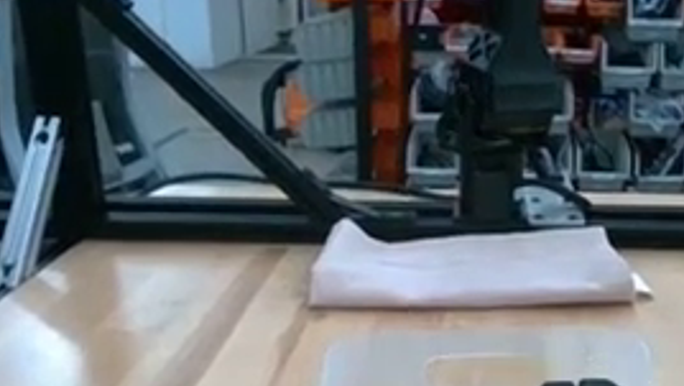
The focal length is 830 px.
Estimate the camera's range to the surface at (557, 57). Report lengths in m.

approx. 2.018 metres

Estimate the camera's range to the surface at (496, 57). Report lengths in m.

approx. 0.652 metres

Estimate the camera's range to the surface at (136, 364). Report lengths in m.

approx. 0.524 metres

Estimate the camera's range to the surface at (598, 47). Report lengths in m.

approx. 1.994 metres

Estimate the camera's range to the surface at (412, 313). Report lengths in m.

approx. 0.572 metres

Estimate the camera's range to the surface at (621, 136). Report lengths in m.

approx. 2.034 metres

